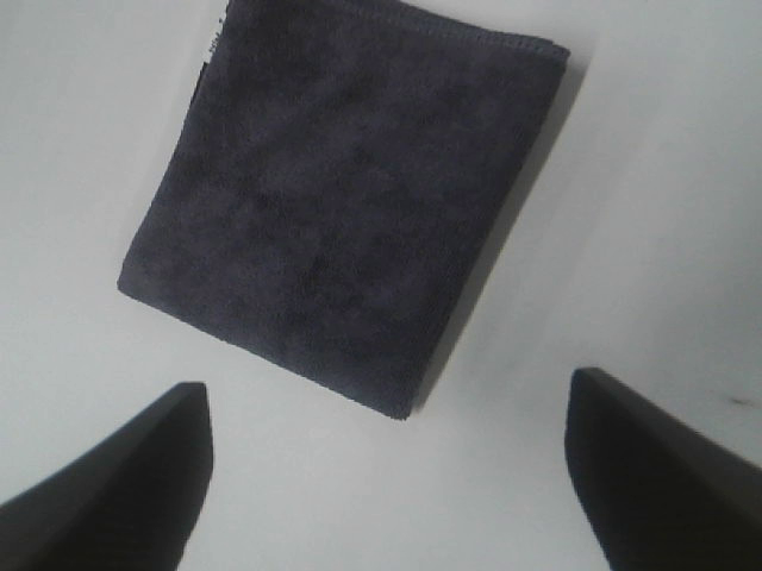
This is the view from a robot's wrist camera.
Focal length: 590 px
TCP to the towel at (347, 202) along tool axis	131 millimeters.
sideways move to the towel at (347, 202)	Left 11 millimeters.
